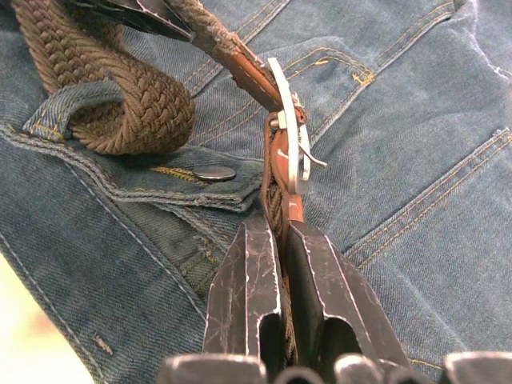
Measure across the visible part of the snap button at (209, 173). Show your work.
True span ≈ 1.8 cm
Opposite edges: (195, 175), (235, 172)
Span in the image = √((235 - 195)² + (175 - 172)²) = 40 px
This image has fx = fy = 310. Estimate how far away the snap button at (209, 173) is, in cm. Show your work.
Distance = focal length · true span / span in the image = 310 · 1.8 / 40 = 13.9 cm
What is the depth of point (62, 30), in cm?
11.8
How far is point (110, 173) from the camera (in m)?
0.12
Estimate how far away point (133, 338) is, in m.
0.11
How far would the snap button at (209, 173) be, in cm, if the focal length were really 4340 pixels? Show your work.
Distance = focal length · true span / span in the image = 4340 · 1.8 / 40 = 195.3 cm
